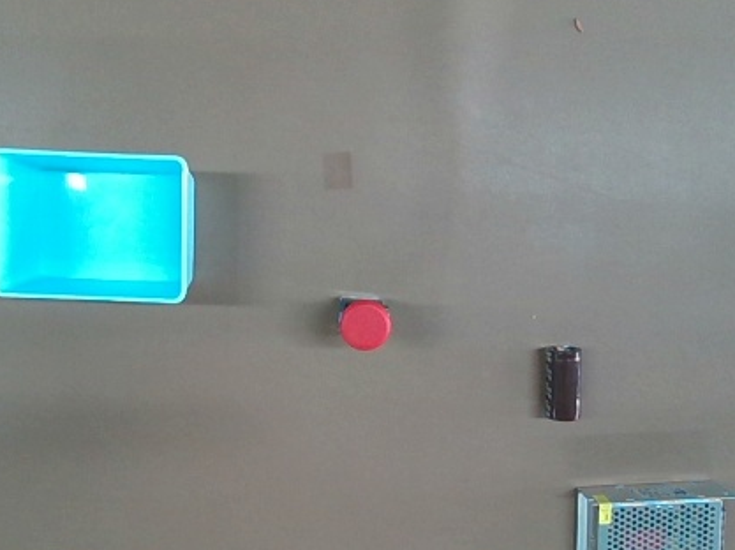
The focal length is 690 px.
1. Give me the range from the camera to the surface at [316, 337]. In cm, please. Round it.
59 centimetres, roughly.
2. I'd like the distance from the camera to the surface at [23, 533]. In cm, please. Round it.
Somewhere near 59 centimetres.
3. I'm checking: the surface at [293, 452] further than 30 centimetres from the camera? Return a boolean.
true
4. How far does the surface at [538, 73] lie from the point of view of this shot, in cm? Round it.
The depth is 59 centimetres.
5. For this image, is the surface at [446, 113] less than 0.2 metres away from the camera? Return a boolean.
false
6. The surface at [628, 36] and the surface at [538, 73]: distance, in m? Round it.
0.08 metres
